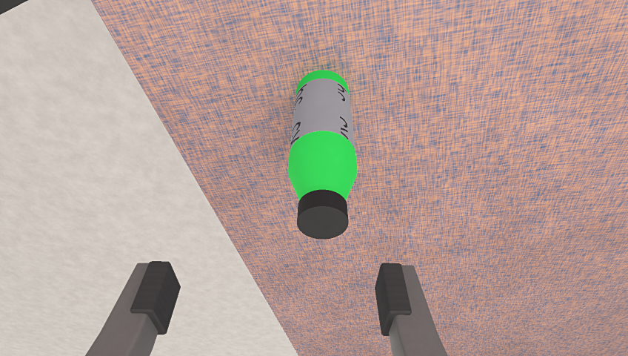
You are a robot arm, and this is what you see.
what is distance of the spot at (606, 110) to the camera
(A) 316 mm (B) 683 mm
-> (A)
Between the bottle at (322, 154) and the spot at (231, 234), what's closest to the camera?
(A) the bottle at (322, 154) (B) the spot at (231, 234)
-> (A)
The bottle at (322, 154) and the spot at (318, 279): distance?
(A) 345 mm (B) 552 mm
-> (A)
How far back from the lens is the spot at (446, 282)?
(A) 521 mm (B) 826 mm (C) 328 mm
-> (A)
What depth would a depth sensor at the camera report for the spot at (318, 279)?
(A) 520 mm (B) 284 mm (C) 155 mm (D) 951 mm
-> (A)
How far from the camera would you say the spot at (75, 204) is?
(A) 1758 mm (B) 1153 mm (C) 757 mm (D) 497 mm
-> (A)
How far is the spot at (218, 308) located from the spot at (231, 234)?
(A) 511 mm (B) 4865 mm (C) 1083 mm (D) 2295 mm
-> (D)
the spot at (218, 308) further than 1000 mm from cam
(A) No (B) Yes
-> (B)
